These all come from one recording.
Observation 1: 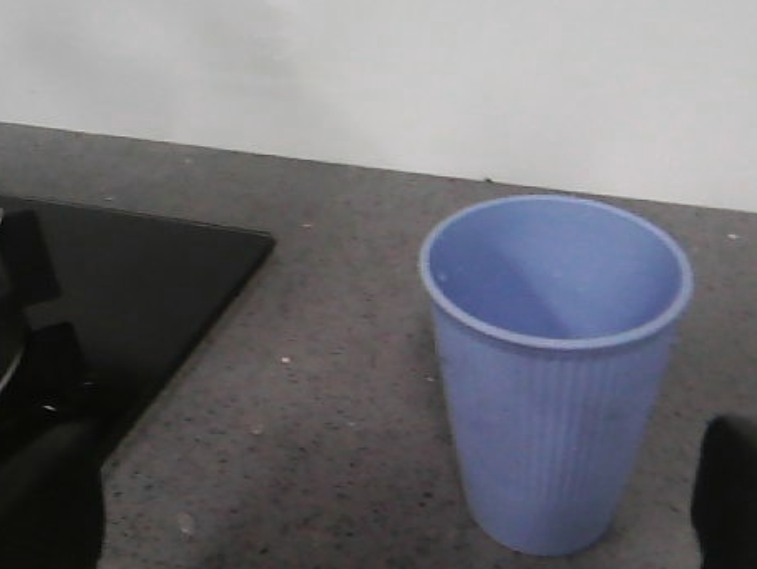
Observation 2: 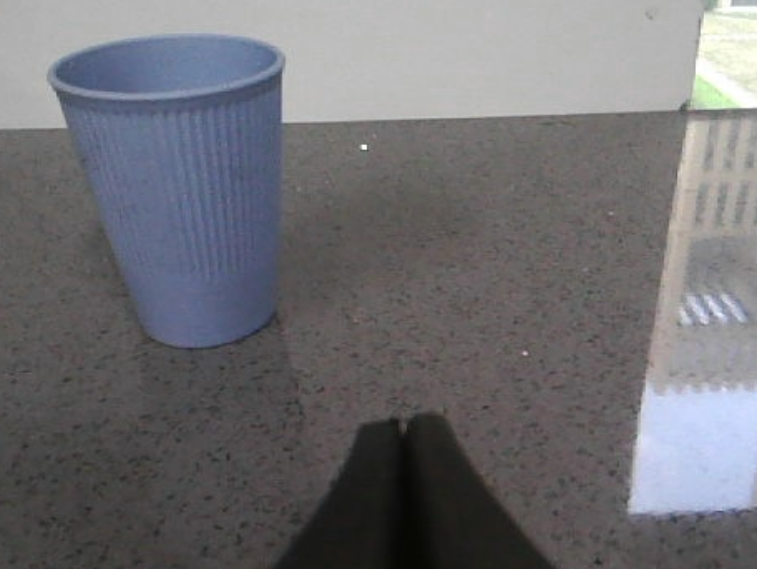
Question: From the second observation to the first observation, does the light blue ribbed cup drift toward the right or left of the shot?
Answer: right

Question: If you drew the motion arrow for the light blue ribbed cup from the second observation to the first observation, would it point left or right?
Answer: right

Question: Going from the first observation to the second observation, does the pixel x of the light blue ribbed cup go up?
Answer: no

